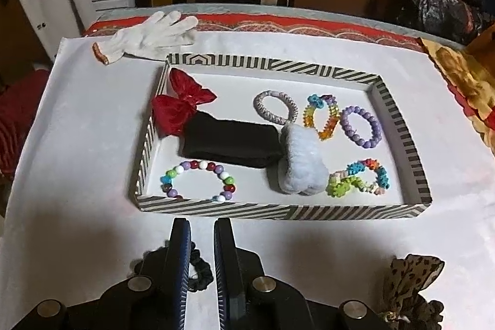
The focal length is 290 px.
Question: Which side of the pale fluffy scrunchie, right or left in the image, would need padding to protect it from a sideways knock against the red bow?
Answer: left

Question: Is the part of the striped tray near <409, 194> lost if only the left half of the frame is kept?
Answer: yes

Question: From the camera's view, which of left or right makes the statement 'the red bow lies to the ___ of the pale fluffy scrunchie' untrue?
Answer: right

Question: Taking the top-left corner as the origin, which would have the maximum y pixel coordinate, the pale fluffy scrunchie or the red bow?
Answer: the pale fluffy scrunchie

